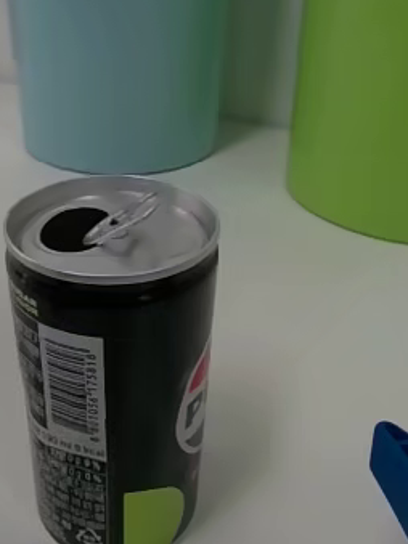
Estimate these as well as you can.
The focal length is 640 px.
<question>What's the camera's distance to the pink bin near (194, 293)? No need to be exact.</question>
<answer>No pink bin visible.</answer>
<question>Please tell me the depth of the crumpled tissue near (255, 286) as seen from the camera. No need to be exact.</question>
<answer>Not in frame.</answer>
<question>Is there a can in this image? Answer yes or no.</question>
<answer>Yes.</answer>
